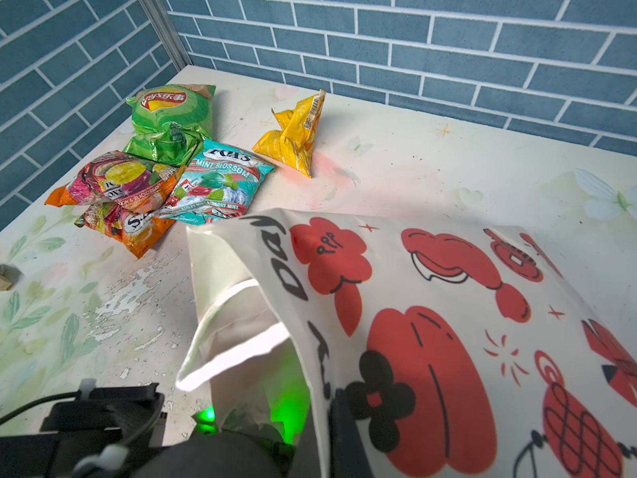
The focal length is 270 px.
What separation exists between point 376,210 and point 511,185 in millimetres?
195

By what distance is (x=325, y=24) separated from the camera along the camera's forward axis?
48.7 cm

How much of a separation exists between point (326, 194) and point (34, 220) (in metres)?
0.527

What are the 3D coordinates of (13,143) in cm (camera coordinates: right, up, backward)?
(-56.2, 16.3, -52.4)

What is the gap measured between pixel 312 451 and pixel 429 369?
0.232ft

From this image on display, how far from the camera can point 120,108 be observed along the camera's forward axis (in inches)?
25.81

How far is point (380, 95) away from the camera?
52.9cm

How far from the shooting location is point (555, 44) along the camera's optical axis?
0.354 m

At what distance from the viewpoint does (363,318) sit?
4.81 inches

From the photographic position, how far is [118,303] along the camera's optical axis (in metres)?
0.387

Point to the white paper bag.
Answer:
(433, 290)

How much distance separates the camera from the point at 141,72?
674 mm

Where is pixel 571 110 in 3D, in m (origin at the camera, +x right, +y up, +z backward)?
(0.374, 0.178, -0.394)

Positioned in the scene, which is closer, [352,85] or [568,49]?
[568,49]

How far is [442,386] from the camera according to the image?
0.112 meters

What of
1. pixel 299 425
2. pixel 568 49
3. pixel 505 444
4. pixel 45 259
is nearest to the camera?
pixel 505 444

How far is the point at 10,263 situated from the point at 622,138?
972 mm

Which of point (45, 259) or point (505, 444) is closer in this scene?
point (505, 444)
